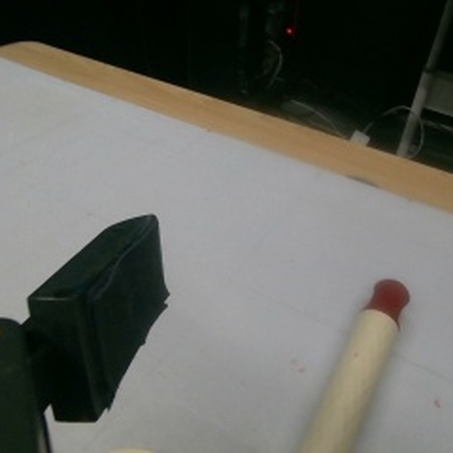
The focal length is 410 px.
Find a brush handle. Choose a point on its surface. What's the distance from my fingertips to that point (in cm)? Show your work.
Where the fingertips would meet: at (314, 250), depth ≈ 11.2 cm
Brush handle: at (331, 435), depth ≈ 17.5 cm
Ahead = object depth - fingertip depth = 17.5 - 11.2 = 6.3 cm
Right of the fingertips ≈ 1.2 cm
Down from the fingertips ≈ 8.3 cm
Total distance = √(ahead² + right² + down²) = √(6.3² + 1.2² + 8.3²) = 10.5 cm
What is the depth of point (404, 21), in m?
1.453
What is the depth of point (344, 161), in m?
0.413
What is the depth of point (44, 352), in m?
0.064
